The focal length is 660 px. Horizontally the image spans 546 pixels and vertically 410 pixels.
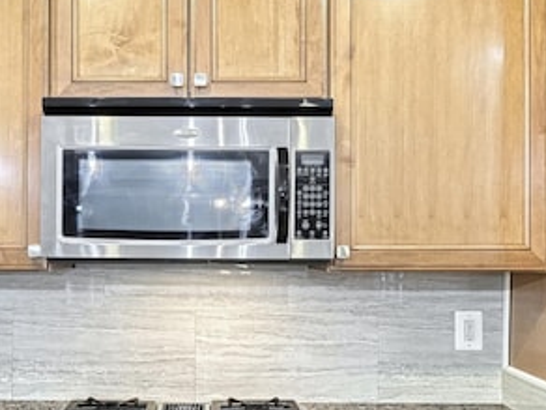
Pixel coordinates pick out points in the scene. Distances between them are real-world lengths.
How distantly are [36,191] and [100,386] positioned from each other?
688 millimetres

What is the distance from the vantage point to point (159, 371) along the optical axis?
2035 mm

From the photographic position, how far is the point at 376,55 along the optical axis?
1.80 meters

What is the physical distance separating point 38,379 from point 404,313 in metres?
1.18

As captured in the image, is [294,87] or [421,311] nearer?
[294,87]

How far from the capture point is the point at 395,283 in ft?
7.01

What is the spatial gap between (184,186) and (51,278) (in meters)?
0.63

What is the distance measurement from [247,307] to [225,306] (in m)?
0.07

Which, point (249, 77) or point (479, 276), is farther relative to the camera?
point (479, 276)

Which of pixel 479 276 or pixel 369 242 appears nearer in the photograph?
pixel 369 242

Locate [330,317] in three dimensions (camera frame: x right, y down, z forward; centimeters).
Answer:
(17, 36, 211)

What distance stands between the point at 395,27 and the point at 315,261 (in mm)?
642

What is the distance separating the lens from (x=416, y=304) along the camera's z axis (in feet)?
7.04

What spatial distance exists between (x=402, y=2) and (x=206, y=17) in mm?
512

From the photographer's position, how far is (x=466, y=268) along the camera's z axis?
71.2 inches

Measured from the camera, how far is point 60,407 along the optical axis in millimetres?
1926

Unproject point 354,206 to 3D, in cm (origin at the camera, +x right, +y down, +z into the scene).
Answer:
(21, 1, 178)

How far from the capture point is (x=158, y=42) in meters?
1.74

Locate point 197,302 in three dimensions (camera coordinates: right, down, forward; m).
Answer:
(-0.24, 0.31, 2.06)

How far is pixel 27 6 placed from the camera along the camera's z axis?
1.71 meters

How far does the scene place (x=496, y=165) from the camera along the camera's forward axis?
1.82 meters
